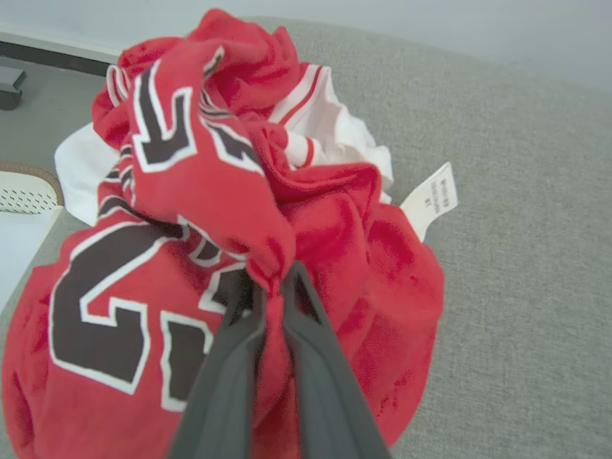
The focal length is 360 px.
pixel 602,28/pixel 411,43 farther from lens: Pixel 602,28
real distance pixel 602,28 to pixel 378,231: 52.8 centimeters
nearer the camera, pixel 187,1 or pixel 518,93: Pixel 518,93
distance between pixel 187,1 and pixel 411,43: 40.3 centimeters
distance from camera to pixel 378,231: 14.5 centimeters
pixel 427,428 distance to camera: 14.6 centimeters
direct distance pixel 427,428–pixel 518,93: 22.7 centimeters
